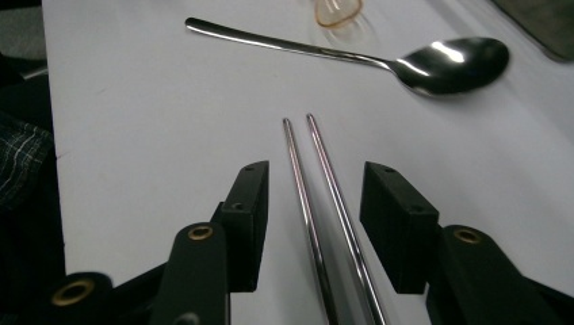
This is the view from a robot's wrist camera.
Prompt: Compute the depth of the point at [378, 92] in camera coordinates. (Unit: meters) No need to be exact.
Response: 0.16 m

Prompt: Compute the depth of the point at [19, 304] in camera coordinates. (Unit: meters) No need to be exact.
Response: 0.21 m

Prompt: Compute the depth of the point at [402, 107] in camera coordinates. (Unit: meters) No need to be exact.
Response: 0.15 m

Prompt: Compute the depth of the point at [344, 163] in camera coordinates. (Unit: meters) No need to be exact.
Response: 0.14 m

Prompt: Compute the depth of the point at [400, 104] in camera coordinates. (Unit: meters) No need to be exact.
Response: 0.15 m

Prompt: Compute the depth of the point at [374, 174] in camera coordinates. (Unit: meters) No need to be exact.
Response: 0.09 m

